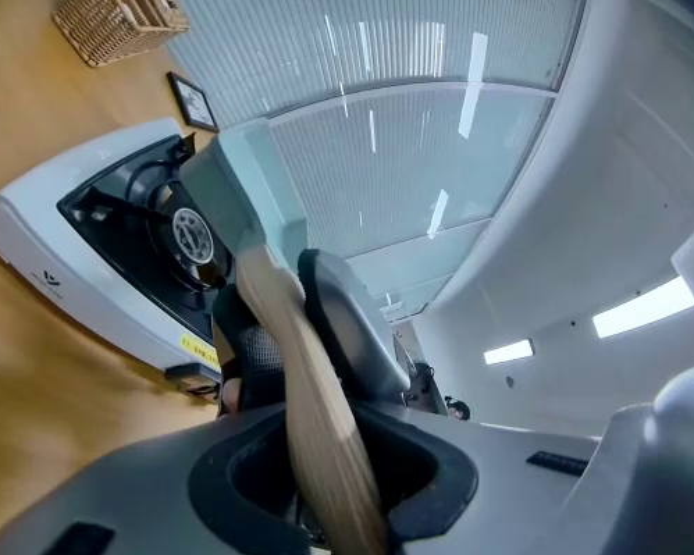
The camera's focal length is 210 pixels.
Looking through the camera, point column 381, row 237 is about 150.5 centimeters away.
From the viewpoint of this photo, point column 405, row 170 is 101.8 centimeters away.
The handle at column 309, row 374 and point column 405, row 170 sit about 115.5 centimeters from each other.
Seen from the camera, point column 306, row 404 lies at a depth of 7.0 centimeters.
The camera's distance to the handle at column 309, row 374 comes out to 7.6 centimeters.
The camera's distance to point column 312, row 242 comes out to 134.3 centimeters.
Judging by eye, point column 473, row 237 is 186.7 centimeters from the camera.
